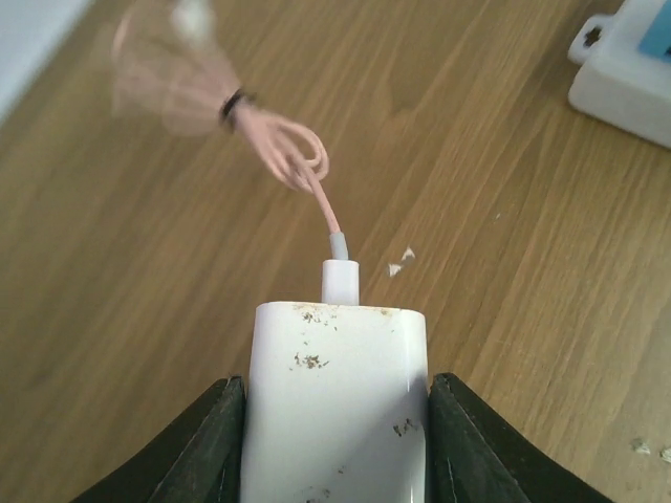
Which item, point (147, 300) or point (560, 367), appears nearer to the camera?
point (560, 367)

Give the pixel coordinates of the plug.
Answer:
[336, 410]

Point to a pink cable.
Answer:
(299, 157)

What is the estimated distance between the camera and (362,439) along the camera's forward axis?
0.083m

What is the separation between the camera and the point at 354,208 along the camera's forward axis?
0.197 m

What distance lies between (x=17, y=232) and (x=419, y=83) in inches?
9.14

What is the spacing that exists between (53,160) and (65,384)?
128mm

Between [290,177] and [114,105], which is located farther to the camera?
[114,105]

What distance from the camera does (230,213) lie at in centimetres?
20.7

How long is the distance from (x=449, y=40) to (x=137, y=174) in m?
0.183

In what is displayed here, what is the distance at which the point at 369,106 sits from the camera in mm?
213

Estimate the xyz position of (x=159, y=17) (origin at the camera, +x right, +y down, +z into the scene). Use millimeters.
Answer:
(-110, -151, 257)

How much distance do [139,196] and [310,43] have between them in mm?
127

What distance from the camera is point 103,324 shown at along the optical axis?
0.653 feet

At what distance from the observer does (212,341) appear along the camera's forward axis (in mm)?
188

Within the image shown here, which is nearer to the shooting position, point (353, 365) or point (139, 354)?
point (353, 365)

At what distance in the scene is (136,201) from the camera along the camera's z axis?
217mm

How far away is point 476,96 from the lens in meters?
0.205

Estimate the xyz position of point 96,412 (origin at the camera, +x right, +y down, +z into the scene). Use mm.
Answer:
(-108, 72, 186)
